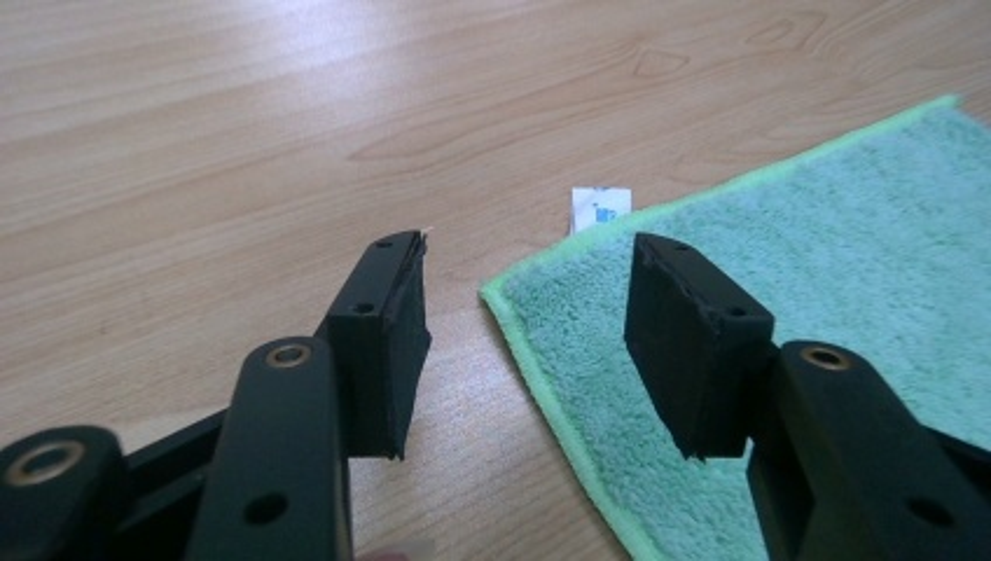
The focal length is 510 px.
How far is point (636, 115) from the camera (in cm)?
20.1
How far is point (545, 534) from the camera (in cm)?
12.4
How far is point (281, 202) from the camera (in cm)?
15.9
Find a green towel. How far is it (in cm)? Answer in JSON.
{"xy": [844, 230], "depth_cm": 18.7}
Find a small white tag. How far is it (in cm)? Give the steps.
Pixel: (599, 204)
Opposite edges: (573, 210), (629, 210)
Size in pixels = 629 - 573 = 56 px
Real size ≈ 2.0 cm
Depth = focal length * real size / size in pixels = 510 * 2.0 / 56 = 18.2 cm
